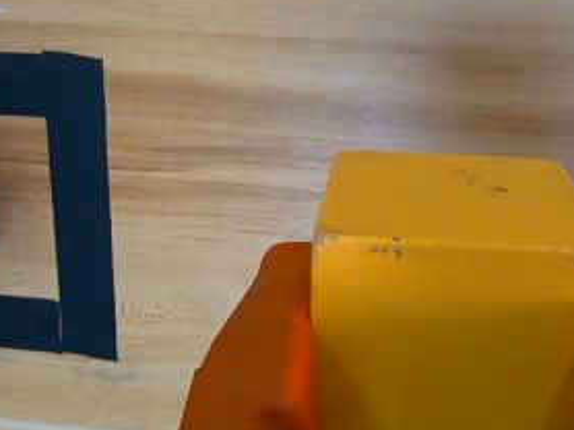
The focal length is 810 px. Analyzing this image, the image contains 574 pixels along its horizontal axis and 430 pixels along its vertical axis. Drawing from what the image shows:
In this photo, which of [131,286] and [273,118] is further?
[131,286]

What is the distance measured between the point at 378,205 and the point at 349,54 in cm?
12.5

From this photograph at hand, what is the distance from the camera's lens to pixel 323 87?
0.798 feet

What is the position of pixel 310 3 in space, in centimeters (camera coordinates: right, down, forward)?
(0.7, -6.2, 23.7)

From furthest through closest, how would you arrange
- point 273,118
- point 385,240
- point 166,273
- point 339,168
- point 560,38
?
point 166,273 → point 273,118 → point 560,38 → point 339,168 → point 385,240

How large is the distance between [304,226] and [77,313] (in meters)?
0.087

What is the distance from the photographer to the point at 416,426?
0.123 m

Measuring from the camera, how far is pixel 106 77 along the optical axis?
0.854 feet

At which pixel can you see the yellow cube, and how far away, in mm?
[455, 294], 114 mm

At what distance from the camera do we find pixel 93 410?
296mm

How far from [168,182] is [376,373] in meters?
0.156

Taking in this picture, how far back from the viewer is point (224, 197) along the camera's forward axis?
0.857ft

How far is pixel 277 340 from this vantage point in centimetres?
11.6

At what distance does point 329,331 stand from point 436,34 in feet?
0.445

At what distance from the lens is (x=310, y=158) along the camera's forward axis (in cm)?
25.0

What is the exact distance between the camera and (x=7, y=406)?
30.5 centimetres

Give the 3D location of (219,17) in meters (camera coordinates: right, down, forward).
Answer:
(-0.019, -0.058, 0.246)

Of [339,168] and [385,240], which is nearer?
[385,240]
